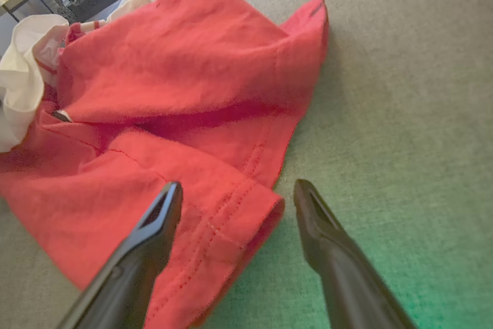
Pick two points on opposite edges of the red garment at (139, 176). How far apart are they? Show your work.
True size ≈ 15.9 cm
Edge pixels: (62, 271), (267, 19)
Size in pixels = sqrt((267 - 62)^2 + (271 - 19)^2) = 325 px
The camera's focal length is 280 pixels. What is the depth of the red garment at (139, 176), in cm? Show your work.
Distance = focal length * true size / size in pixels = 280 * 15.9 / 325 = 13.7 cm
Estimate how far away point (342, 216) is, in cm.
10.6
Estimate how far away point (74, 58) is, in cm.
19.2
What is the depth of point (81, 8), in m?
2.508
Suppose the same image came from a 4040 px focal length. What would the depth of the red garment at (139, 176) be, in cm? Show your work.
Distance = focal length * true size / size in pixels = 4040 * 15.9 / 325 = 197.6 cm
